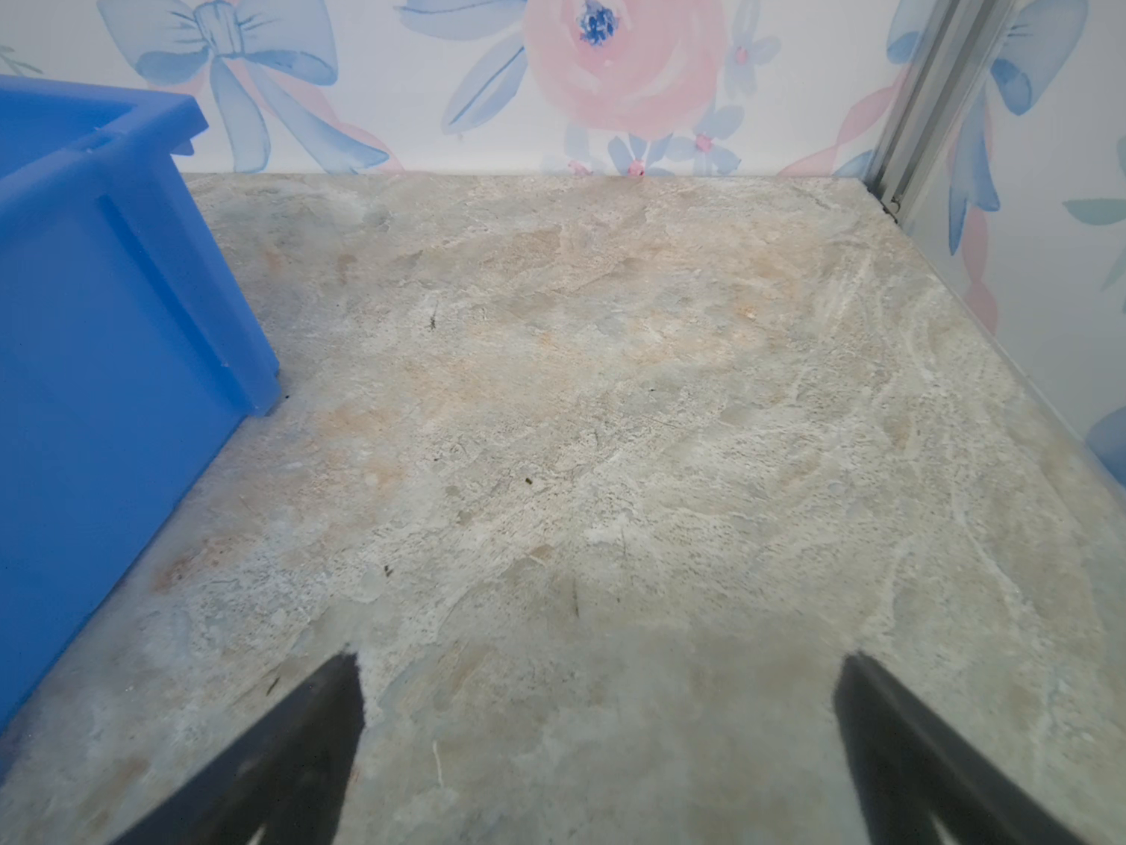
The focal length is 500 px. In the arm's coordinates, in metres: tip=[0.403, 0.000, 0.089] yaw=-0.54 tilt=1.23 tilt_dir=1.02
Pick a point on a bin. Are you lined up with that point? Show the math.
Bin: at (77, 336)
Going straight down, the gripper lands at: (591, 765)
Error right in the picture ≈ -0.159 m
Error up in the picture ≈ 0.090 m
Picture right, in the arm's axes = (cos(yaw), sin(yaw)) = (cos(-0.54), sin(-0.54)) = (0.858, -0.514)
Picture up, in the arm's axes = (-sin(yaw), cos(yaw)) = (0.514, 0.858)
Move = error right × picture right + error up × picture up = -0.159 × (0.858, -0.514) + 0.090 × (0.514, 0.858) = (-0.090, 0.159) m
New position = tip + move = (0.403, 0.000) + (-0.090, 0.159) = (0.313, 0.159) m
Distance to move = √((-0.090)² + 0.159²) = 0.183 m
Lined up (within 0.02 m)? 0.183 ≥ 0.02, so no
